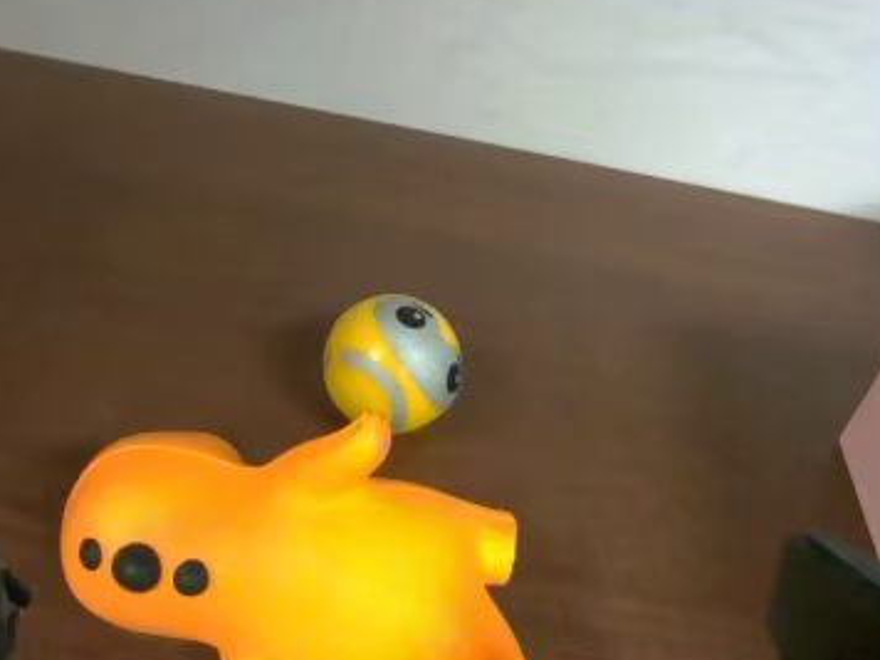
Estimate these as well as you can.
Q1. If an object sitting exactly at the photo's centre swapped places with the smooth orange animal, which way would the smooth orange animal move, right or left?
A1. right

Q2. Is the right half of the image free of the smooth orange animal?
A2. yes

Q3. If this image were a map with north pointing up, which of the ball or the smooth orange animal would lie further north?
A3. the ball

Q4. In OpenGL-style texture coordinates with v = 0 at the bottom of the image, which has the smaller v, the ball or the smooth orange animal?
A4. the smooth orange animal

